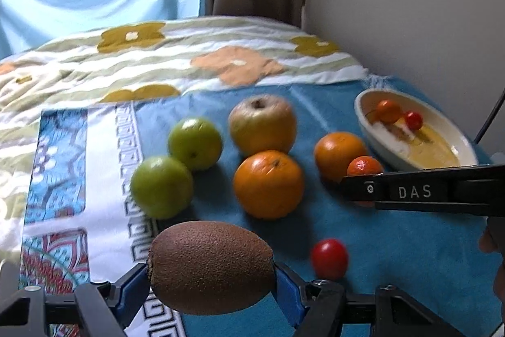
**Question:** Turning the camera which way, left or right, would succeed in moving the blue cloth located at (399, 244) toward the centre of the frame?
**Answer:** right

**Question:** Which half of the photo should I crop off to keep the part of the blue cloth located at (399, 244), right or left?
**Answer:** left

